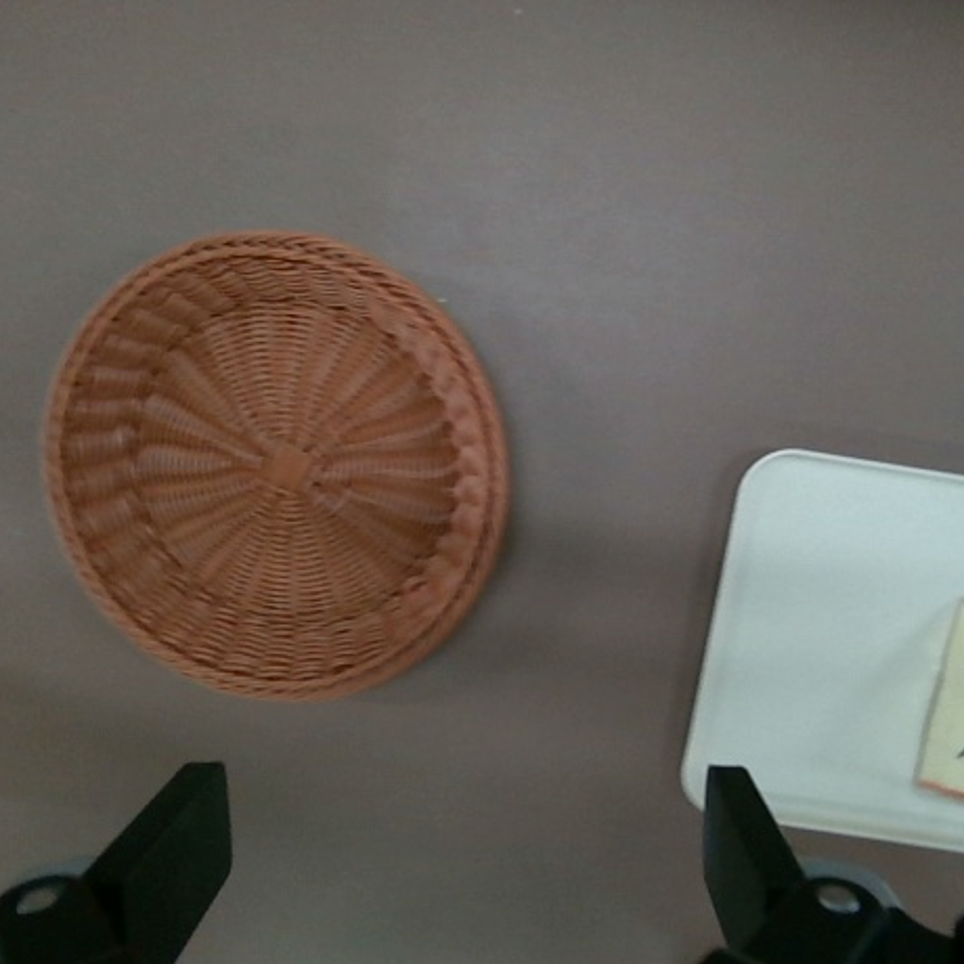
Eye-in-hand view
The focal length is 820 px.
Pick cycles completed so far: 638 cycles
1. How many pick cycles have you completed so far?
638 cycles
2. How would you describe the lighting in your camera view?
Dim and fairly soft
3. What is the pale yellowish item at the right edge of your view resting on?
The white tray
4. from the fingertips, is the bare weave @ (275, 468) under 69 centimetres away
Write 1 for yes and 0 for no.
1
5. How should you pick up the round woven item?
Grip its rim gently
